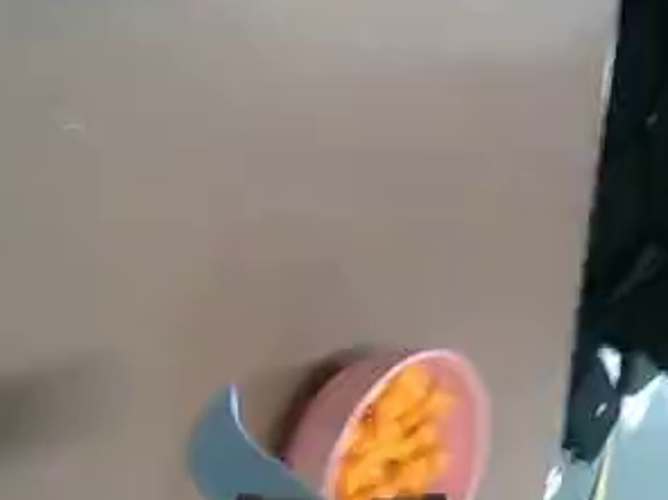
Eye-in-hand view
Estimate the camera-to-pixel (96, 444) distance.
378 mm
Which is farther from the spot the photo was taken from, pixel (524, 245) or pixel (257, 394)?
pixel (524, 245)
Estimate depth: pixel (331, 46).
444 mm
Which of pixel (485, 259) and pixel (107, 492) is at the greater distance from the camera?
pixel (485, 259)
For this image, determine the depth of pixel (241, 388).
438 mm
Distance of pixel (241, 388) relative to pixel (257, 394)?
13 mm
